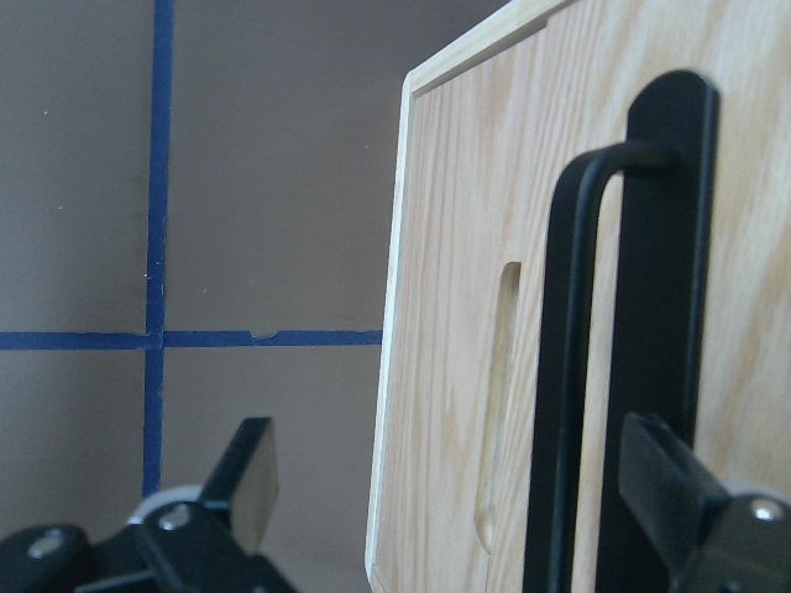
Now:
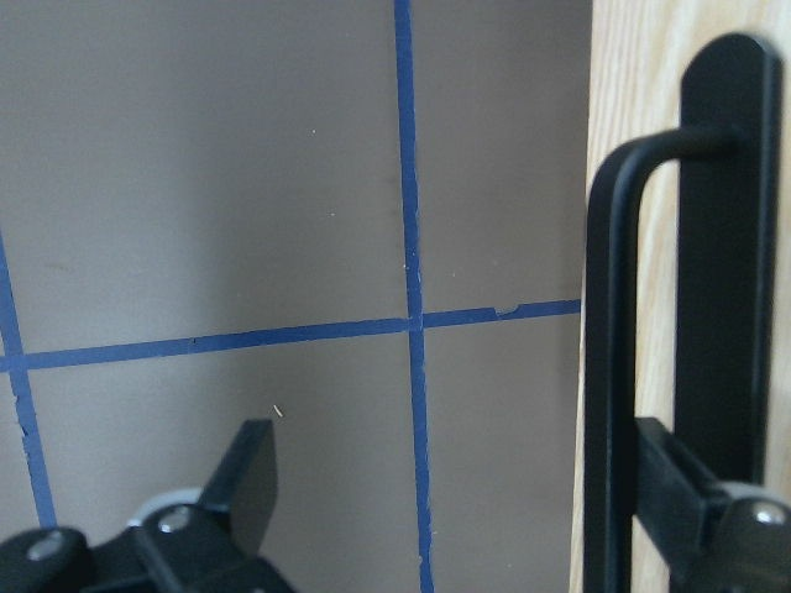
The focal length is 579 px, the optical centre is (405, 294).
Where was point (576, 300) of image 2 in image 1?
[346, 332]
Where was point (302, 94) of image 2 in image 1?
[35, 71]
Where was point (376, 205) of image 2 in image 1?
[116, 205]
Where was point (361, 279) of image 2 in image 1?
[91, 285]
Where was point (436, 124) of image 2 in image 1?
[195, 127]
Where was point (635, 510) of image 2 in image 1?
on the gripper
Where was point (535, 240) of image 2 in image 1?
[300, 264]
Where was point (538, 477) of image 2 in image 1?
[290, 525]
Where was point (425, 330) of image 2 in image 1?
[166, 350]
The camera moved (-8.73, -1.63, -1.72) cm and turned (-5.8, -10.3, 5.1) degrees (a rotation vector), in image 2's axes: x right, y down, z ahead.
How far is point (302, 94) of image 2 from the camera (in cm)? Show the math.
In image 1: (35, 71)
Lens distortion: small
With the camera's turn undone = (35, 71) rotated by (5.8, 10.3, -5.1) degrees = (137, 54)
Disparity in x = 137 - 302 = -165 px
Pixels from centre = 137 - 405 = -268 px
Depth = (focal length · move right - pixels from centre · move ahead) / disparity = (579 · (-8.73) - (-268) · (-1.72)) / (-165) = (-5054.67 - 460.96) / (-165) = -5515.63 / (-165) = 33.4 cm
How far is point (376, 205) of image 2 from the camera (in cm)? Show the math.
In image 1: (116, 205)
Lens distortion: small
With the camera's turn undone = (116, 205) rotated by (5.8, 10.3, -5.1) degrees = (224, 173)
Disparity in x = 224 - 376 = -152 px
Pixels from centre = 224 - 405 = -181 px
Depth = (focal length · move right - pixels from centre · move ahead) / disparity = (579 · (-8.73) - (-181) · (-1.72)) / (-152) = (-5054.67 - 311.32) / (-152) = -5365.99 / (-152) = 35.3 cm
